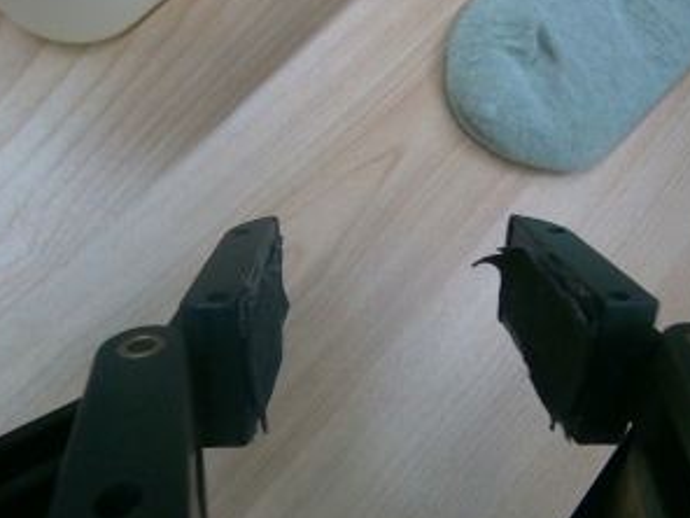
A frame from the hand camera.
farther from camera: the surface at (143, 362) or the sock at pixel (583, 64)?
the sock at pixel (583, 64)

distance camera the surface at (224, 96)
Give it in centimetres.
17.0 cm

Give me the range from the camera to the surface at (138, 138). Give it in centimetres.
16.3 cm

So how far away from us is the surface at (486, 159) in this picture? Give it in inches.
7.1 in

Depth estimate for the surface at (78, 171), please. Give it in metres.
0.159 m

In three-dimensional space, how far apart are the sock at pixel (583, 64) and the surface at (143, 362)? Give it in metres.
0.179 m

